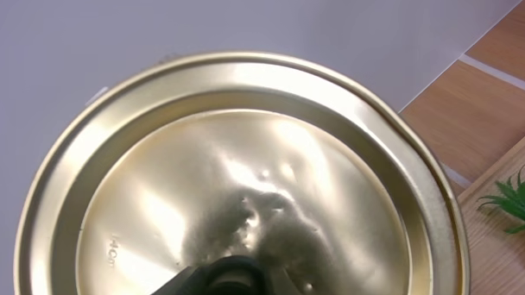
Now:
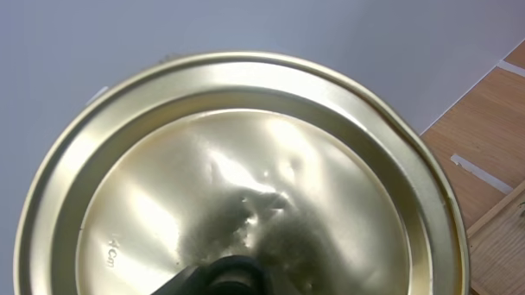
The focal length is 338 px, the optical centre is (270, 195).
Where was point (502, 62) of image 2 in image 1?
[464, 56]
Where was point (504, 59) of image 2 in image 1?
[465, 52]
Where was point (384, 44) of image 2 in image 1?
[350, 29]
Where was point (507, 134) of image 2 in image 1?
[466, 128]
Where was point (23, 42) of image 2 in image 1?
out of view
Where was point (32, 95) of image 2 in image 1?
out of view
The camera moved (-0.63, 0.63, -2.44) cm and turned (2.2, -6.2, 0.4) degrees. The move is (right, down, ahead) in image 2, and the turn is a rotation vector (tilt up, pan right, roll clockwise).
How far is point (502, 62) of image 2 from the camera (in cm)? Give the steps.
Match in image 1: (464, 56)
Lens distortion: small
With the camera's turn undone = (464, 56) rotated by (-2.2, 6.2, -0.4) degrees = (511, 60)
Parallax in x = 511 - 502 = 9 px, too small to triangulate
Depth ≈ 50.6 cm
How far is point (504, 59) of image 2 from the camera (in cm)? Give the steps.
Match in image 1: (465, 52)
Lens distortion: small
With the camera's turn undone = (465, 52) rotated by (-2.2, 6.2, -0.4) degrees = (512, 56)
Parallax in x = 512 - 504 = 8 px, too small to triangulate
Depth ≈ 50.8 cm
